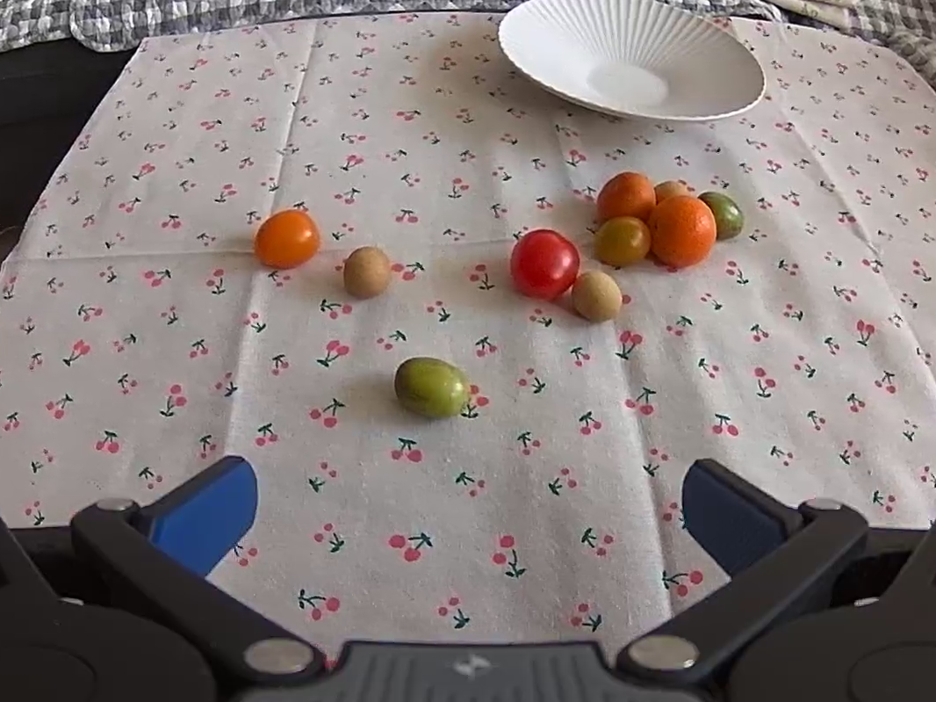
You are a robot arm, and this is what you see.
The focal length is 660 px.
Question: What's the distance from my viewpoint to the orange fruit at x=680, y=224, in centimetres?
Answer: Maybe 35.1 centimetres.

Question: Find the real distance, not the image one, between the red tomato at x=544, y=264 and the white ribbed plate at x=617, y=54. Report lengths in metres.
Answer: Looks like 0.280 metres.

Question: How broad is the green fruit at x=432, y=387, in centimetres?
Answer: 3.5 centimetres wide.

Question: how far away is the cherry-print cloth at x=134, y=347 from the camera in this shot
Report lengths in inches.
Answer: I'd say 12.8 inches.

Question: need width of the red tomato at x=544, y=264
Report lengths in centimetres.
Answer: Close to 3.6 centimetres.

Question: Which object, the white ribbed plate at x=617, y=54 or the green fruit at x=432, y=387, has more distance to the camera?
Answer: I think the white ribbed plate.

